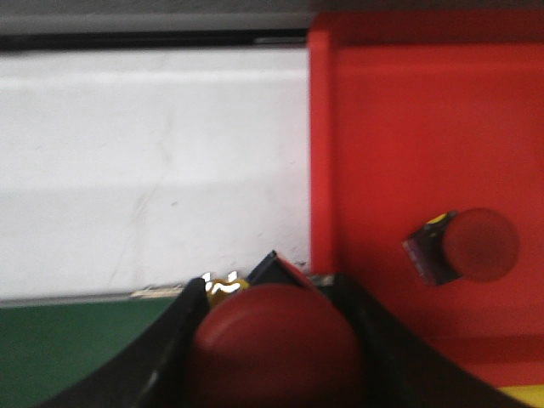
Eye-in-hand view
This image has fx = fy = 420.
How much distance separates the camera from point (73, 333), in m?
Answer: 0.218 m
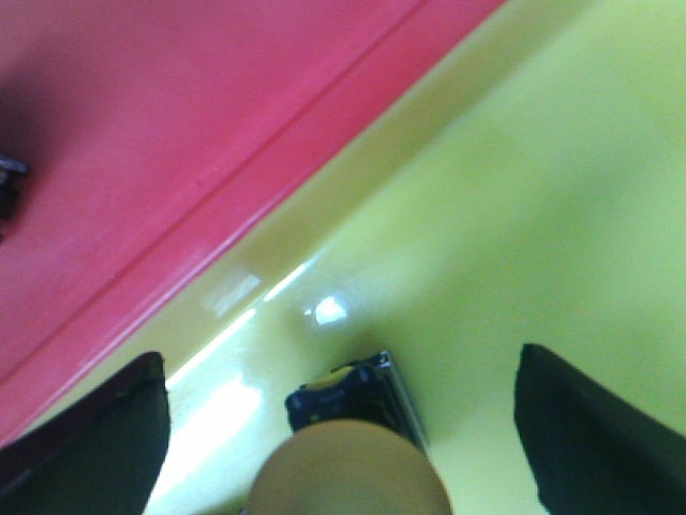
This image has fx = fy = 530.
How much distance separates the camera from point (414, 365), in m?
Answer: 0.168 m
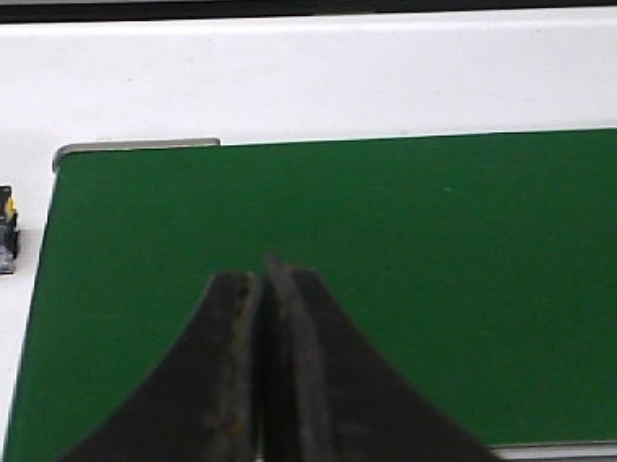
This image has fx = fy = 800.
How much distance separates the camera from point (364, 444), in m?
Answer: 0.073 m
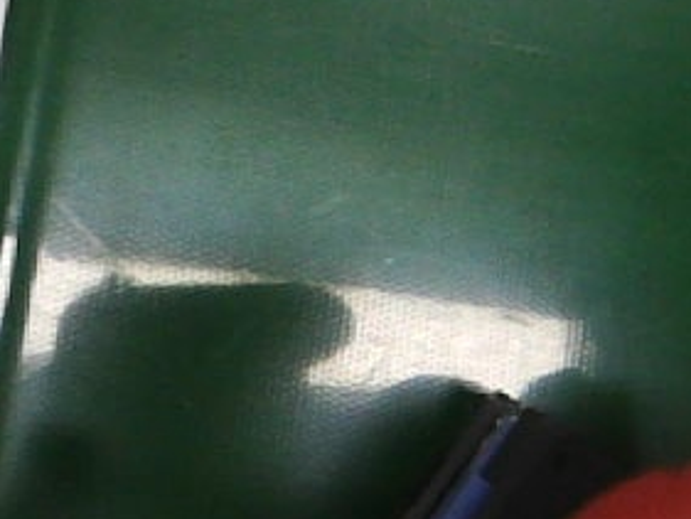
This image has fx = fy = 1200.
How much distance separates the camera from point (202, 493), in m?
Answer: 0.166 m
